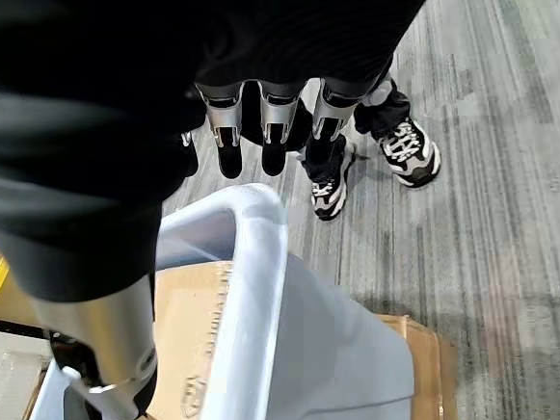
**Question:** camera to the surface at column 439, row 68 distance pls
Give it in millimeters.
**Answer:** About 742 mm from the camera.

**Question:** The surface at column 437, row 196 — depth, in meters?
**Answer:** About 0.616 m from the camera.

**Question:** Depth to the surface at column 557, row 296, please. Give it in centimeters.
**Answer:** I'd say 44.9 cm.

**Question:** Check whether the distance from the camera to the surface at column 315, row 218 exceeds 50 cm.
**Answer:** Yes.

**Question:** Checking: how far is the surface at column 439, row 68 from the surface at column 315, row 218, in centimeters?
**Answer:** 44.1 cm or so.

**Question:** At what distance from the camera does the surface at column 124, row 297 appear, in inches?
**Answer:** The depth is 2.4 in.

